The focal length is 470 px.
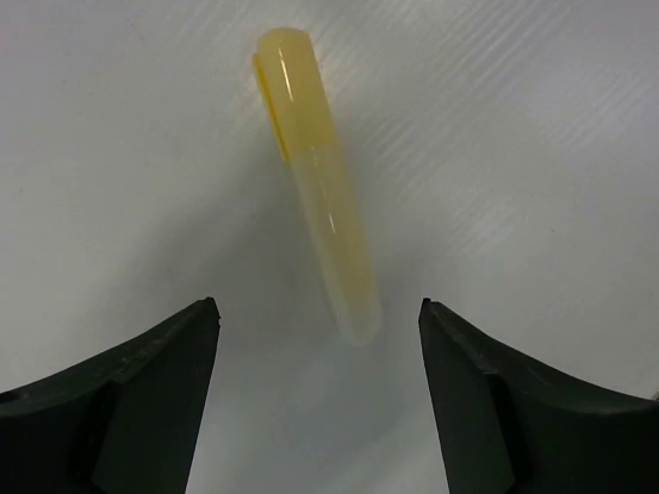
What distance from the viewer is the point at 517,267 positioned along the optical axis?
0.194m

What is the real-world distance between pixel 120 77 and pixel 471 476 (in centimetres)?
16.9

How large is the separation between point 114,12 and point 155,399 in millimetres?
137

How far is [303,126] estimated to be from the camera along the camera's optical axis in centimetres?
17.2

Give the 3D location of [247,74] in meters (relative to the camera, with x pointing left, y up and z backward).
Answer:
(0.030, 0.063, -0.171)

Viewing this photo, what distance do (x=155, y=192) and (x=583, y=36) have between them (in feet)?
0.567

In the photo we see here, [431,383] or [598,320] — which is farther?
[598,320]

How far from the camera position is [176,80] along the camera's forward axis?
17.1 centimetres

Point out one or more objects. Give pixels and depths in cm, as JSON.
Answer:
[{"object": "yellow marker", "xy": [316, 223], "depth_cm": 18.4}]

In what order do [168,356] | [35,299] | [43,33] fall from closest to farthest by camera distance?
1. [168,356]
2. [43,33]
3. [35,299]

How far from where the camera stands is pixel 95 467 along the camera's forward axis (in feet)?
0.250

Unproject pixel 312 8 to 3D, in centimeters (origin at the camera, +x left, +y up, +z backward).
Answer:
(0.6, 8.5, -16.7)

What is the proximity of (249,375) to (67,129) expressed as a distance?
0.120m

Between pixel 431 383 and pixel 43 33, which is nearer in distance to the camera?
pixel 431 383

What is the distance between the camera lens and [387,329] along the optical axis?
198 mm

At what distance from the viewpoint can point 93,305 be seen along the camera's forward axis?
0.190 metres

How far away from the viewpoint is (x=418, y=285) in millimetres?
194

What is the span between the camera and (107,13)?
165mm
